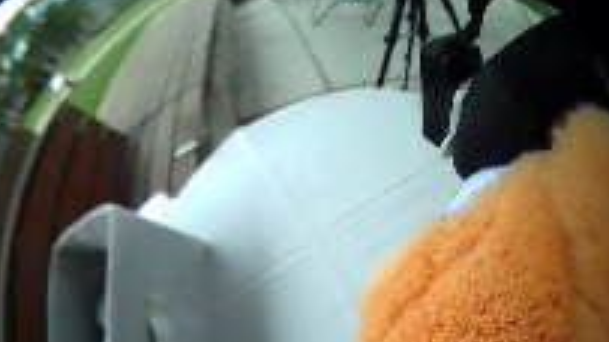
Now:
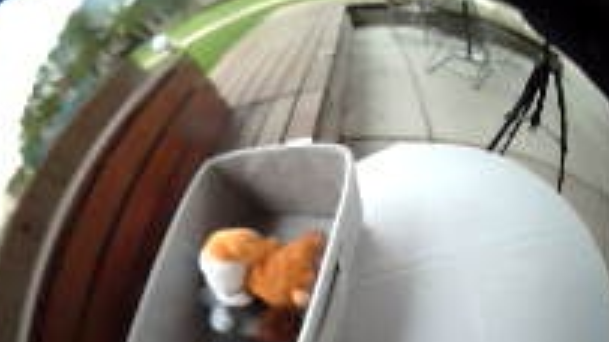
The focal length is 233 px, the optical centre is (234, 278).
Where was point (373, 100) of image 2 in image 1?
[259, 73]
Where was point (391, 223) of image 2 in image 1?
[236, 231]
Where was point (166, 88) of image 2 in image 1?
[49, 151]
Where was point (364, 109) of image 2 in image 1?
[256, 84]
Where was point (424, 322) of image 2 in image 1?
[292, 333]
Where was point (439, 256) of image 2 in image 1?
[293, 251]
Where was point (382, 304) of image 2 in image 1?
[243, 325]
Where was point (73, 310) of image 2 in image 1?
out of view
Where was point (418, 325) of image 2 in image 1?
[286, 338]
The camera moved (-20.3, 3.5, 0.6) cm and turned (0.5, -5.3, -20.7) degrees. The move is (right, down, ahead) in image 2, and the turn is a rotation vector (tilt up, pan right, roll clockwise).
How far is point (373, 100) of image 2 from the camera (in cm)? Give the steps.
In image 1: (259, 73)
Lens distortion: too large to triangulate
Depth ≈ 117.5 cm
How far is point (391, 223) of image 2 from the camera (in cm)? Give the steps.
In image 1: (236, 231)
Lens distortion: too large to triangulate
Depth ≈ 33.6 cm
